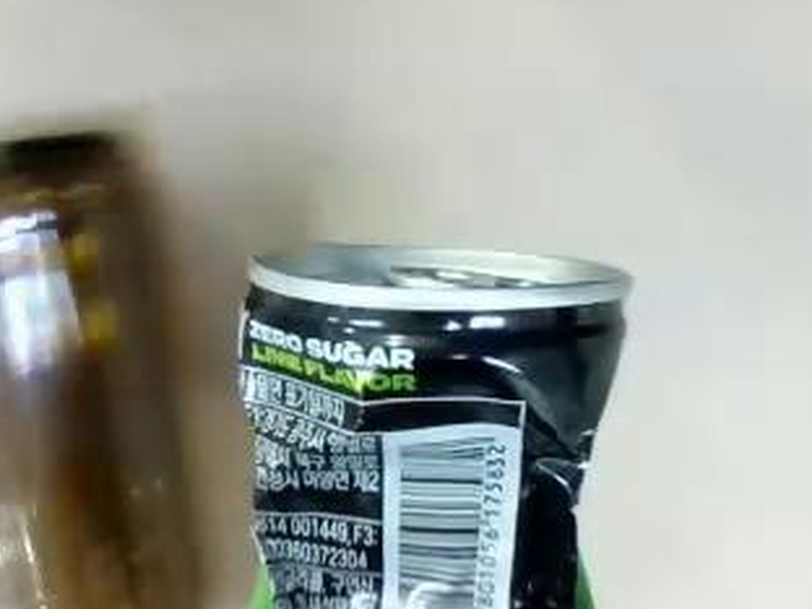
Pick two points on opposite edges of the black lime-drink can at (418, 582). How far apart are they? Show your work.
Physical span ≈ 3.7 cm
Edges: (267, 567), (572, 598)
Span in pixels = √((572 - 267)² + (598 - 567)²) = 307 px
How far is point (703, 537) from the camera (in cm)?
24.8
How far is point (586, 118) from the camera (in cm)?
21.9
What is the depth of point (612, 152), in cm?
22.1
